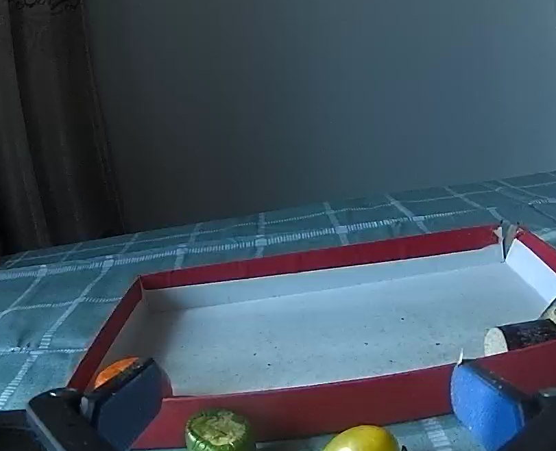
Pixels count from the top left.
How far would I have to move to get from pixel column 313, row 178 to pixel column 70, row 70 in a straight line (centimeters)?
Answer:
72.7
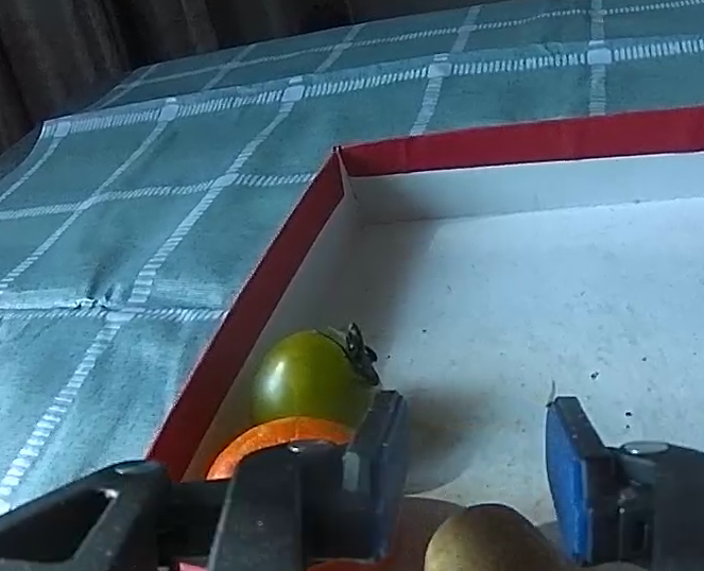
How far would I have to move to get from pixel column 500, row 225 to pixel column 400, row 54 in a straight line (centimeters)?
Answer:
25.1
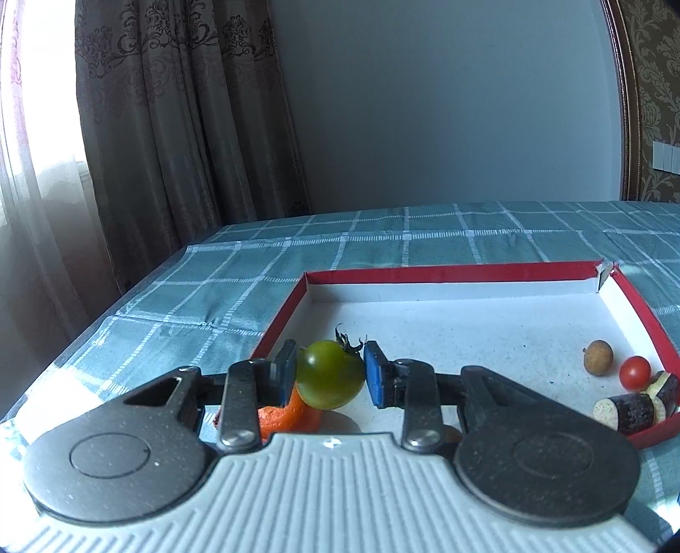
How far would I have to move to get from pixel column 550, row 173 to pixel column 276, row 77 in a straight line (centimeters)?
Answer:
108.9
